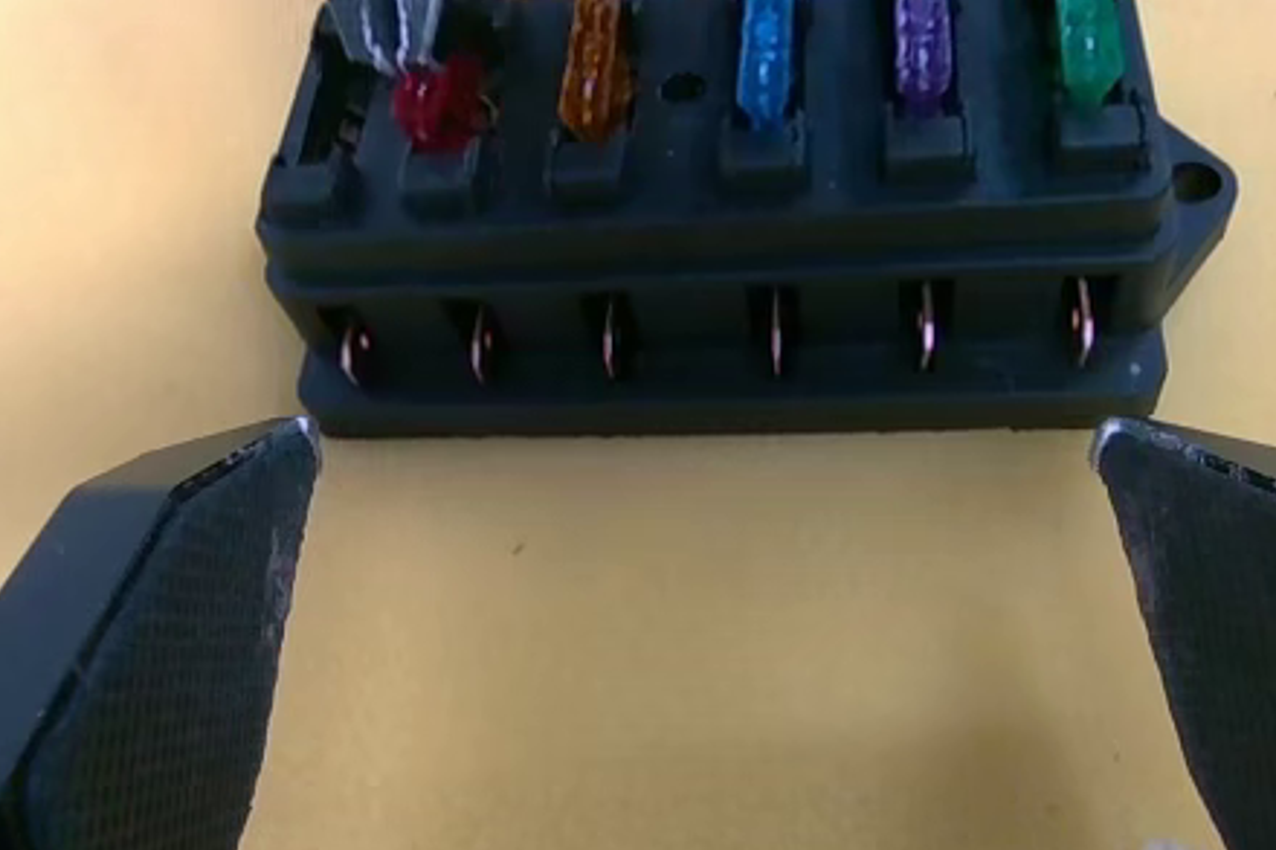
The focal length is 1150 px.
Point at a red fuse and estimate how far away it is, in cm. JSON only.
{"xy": [439, 108], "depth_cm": 12.1}
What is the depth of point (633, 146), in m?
0.12
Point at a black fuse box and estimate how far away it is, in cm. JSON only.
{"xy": [975, 265], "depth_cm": 11.7}
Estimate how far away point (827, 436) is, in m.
0.13
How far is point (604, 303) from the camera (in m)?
0.13
